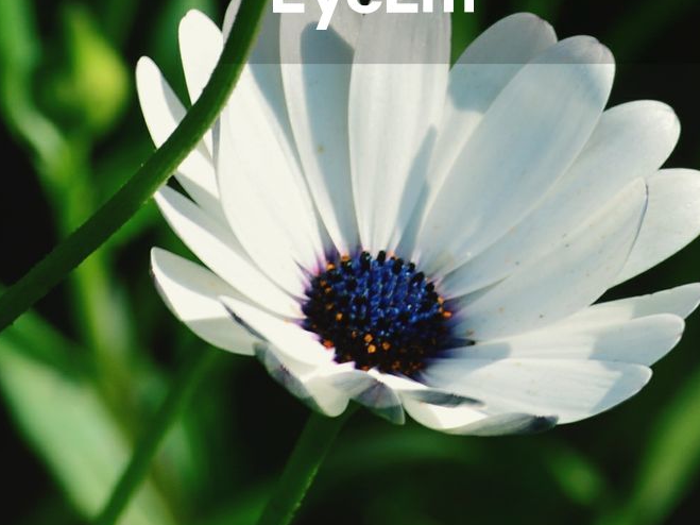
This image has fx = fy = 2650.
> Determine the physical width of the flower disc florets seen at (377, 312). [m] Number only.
0.013
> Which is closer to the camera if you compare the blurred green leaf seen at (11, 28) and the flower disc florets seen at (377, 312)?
flower disc florets
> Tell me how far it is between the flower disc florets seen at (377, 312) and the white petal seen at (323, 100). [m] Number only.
0.019
